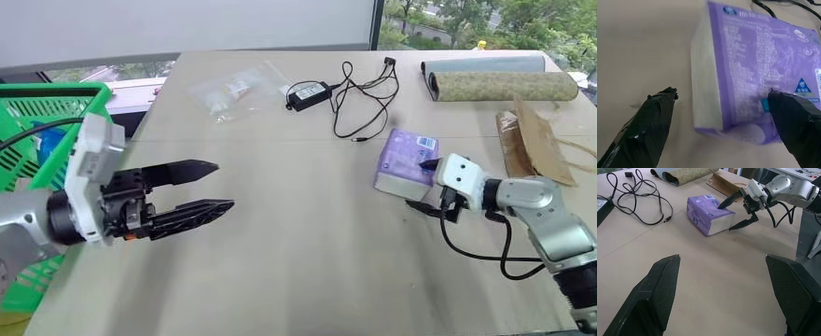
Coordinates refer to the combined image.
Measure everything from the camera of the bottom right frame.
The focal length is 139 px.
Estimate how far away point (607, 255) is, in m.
0.288
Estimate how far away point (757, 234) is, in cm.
43.9
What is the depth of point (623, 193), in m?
0.457
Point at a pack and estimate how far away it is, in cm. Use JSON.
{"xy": [707, 215], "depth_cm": 35.6}
